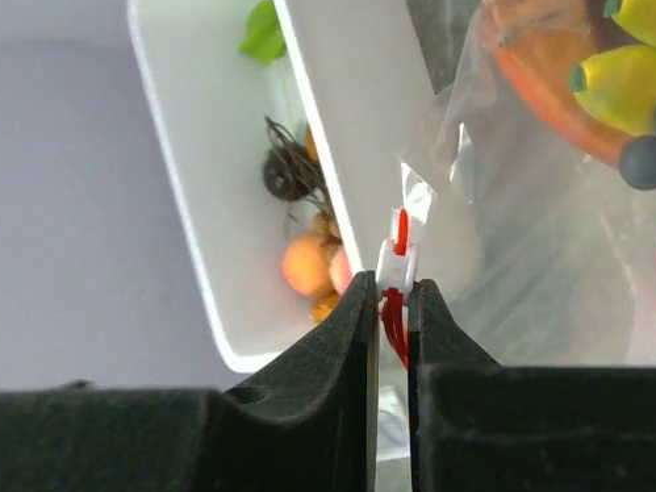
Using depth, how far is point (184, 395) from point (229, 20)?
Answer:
About 28 in.
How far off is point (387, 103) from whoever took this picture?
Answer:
Estimated at 17 in.
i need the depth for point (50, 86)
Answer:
It's roughly 32 in from the lens.
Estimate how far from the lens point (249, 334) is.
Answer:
Somewhere near 25 in.
